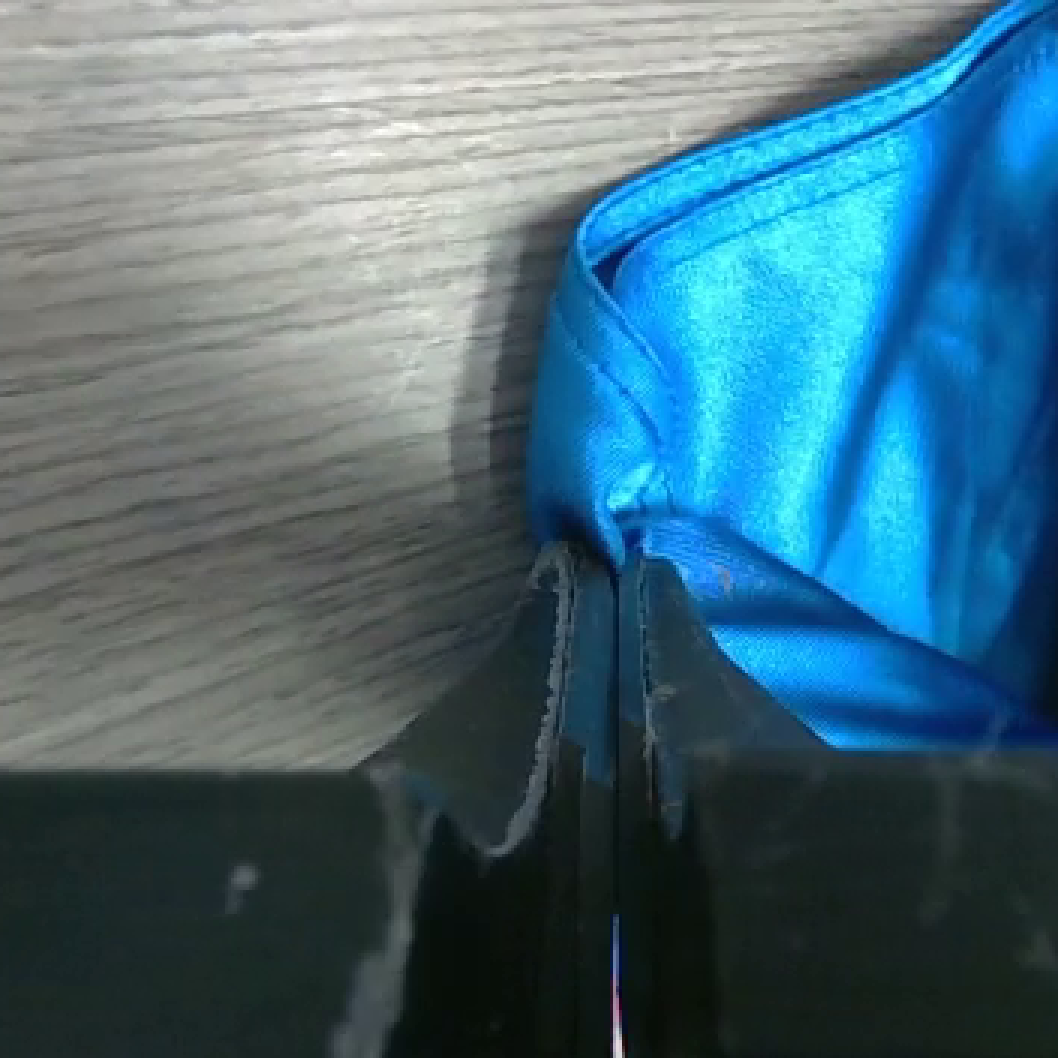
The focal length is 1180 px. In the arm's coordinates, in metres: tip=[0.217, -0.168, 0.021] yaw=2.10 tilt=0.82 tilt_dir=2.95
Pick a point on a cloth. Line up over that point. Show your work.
Cloth: at (825, 389)
Spot straight below the gripper: (564, 556)
Gap right in the image ≈ 0.045 m
Gap up in the image ≈ 0.017 m
Image right, in the arm's axes = (cos(yaw), sin(yaw)) = (cos(2.10), sin(2.10)) = (-0.505, 0.863)
Image up, in the arm's axes = (-sin(yaw), cos(yaw)) = (-0.863, -0.505)
Move = gap right × image right + gap up × image up = 0.045 × (-0.505, 0.863) + 0.017 × (-0.863, -0.505) = (-0.037, 0.030) m
Goal = tip + move = (0.217, -0.168) + (-0.037, 0.030) = (0.180, -0.138) m
Length of the move = √((-0.037)² + 0.030²) = 0.048 m
Lined up before moving (within 0.02 m)? 0.048 ≥ 0.02, so no
